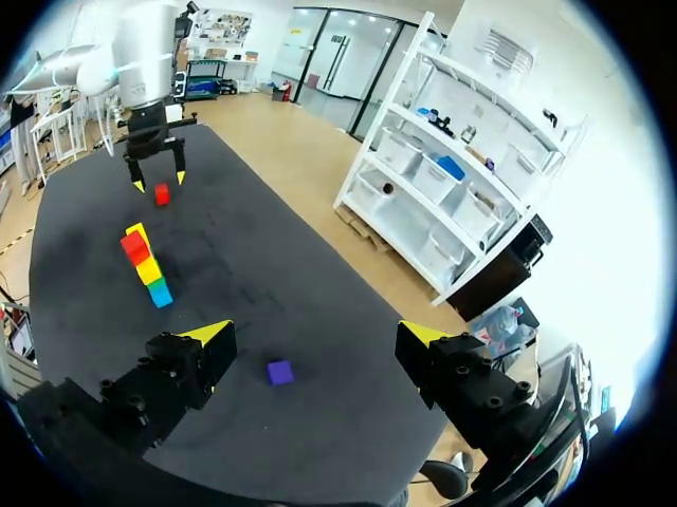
### The point at (266,153) is how far from the camera? Tell me briefly.
6.5 feet, roughly.

### The point at (229,419) is how far from the camera? Tell me briefly.
0.7 feet, roughly.

### The point at (317,86) is how far from the camera? Tell me briefly.
9.8 feet, roughly.

### The point at (325,144) is how far from the camera? Tell me briefly.
8.4 feet, roughly.

### The point at (478,198) is how far from the camera? Tell me briefly.
3.8 feet, roughly.

